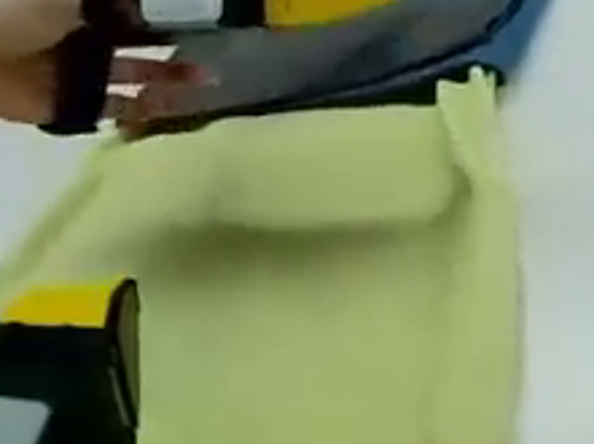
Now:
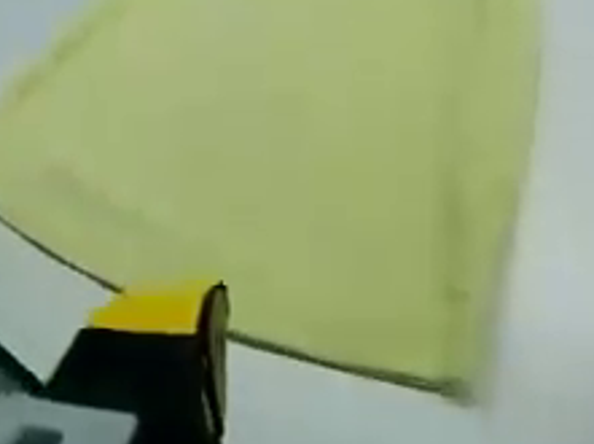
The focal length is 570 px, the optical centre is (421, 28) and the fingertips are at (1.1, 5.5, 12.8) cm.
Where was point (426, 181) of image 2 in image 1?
[409, 422]
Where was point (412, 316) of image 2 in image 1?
out of view
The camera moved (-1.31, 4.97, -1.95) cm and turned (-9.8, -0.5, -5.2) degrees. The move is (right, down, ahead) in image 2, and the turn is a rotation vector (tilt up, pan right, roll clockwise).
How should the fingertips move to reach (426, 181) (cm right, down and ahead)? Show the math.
In image 1: (409, 422)
Lens distortion: too large to triangulate
Depth by eye ≈ 17.0 cm
Right of the camera = (x - centre x) · depth / focal length = (426 - 421) · 17.0 / 570 = 0.1 cm
Down from the camera = (y - centre y) · depth / focal length = (181 - 28) · 17.0 / 570 = 4.6 cm
From the fingertips = (right, down, depth) - fingertips = (0.1, 4.6, 17.0) - (1.1, 5.5, 12.8) = (-1.0, -0.9, 4.2) cm
Between the fingers? no
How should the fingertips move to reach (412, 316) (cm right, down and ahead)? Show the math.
In image 1: out of view, so can't triangulate
Depth by eye ≈ 13.5 cm
Right of the camera ≈ -0.2 cm
Down from the camera ≈ 7.5 cm
From the fingertips = (right, down, depth) - fingertips = (-0.2, 7.5, 13.5) - (1.1, 5.5, 12.8) = (-1.3, 2.0, 0.7) cm
Between the fingers? no
